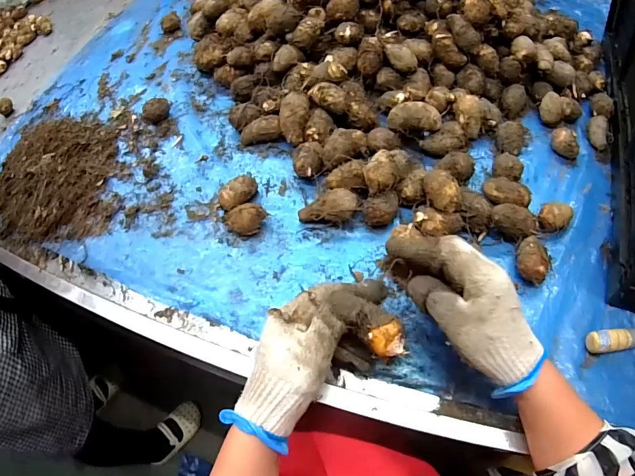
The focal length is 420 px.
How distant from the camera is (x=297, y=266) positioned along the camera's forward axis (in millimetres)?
455

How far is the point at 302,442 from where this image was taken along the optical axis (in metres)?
0.503

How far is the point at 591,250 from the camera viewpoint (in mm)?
425

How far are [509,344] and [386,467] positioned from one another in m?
0.249

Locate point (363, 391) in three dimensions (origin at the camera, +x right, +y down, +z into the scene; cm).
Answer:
(4.3, 14.8, 38.3)

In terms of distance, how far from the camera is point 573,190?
47.8 cm

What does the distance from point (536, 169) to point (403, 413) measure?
0.365m

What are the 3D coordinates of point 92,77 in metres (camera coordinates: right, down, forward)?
(-0.443, -0.315, 0.686)

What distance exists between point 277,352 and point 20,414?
55.9cm

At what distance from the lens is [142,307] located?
1.463 ft

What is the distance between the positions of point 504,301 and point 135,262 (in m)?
0.408

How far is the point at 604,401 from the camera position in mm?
343

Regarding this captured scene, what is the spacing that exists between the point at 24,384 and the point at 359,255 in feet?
1.967

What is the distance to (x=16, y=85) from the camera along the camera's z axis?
0.755 meters

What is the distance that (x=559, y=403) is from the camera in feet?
0.919

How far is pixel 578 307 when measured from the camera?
0.395 meters

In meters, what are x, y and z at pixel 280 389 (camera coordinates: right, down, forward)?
(-0.031, 0.117, 0.310)
